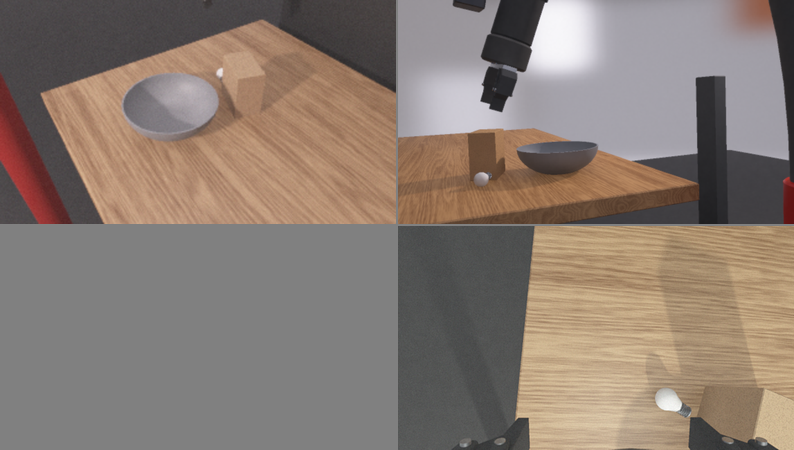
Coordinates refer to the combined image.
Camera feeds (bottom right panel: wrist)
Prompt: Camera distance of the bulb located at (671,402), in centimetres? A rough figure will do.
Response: 26 centimetres

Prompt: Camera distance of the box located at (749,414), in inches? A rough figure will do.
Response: 8 inches

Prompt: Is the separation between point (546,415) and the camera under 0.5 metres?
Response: yes

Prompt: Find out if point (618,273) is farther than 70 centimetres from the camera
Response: no

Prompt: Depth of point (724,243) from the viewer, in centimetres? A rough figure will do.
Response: 34 centimetres

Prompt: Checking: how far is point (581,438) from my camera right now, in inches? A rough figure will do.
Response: 11 inches

